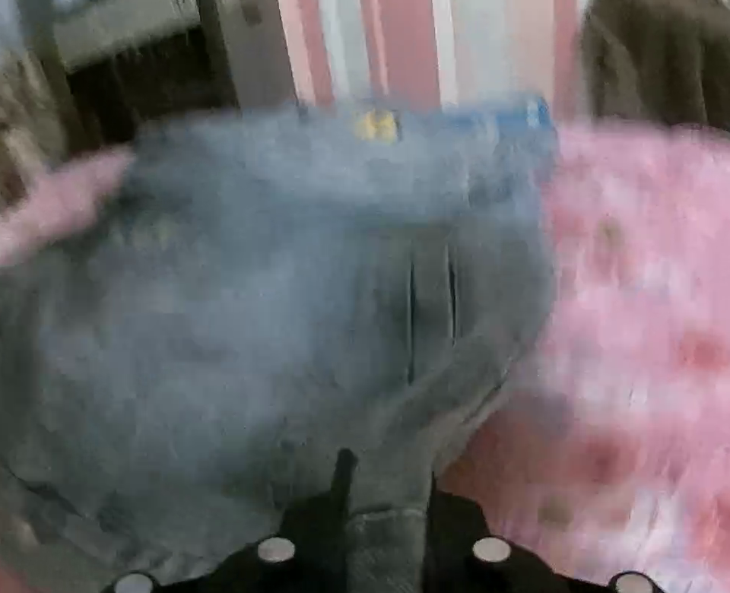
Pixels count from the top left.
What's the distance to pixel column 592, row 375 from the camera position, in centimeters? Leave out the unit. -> 20.3
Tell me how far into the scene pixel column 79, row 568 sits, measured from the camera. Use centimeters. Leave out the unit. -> 14.7
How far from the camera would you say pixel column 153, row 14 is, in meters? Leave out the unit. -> 0.625
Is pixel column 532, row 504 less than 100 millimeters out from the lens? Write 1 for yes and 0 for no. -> 0
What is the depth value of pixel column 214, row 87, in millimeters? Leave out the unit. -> 721
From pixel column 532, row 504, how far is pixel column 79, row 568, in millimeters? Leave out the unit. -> 191
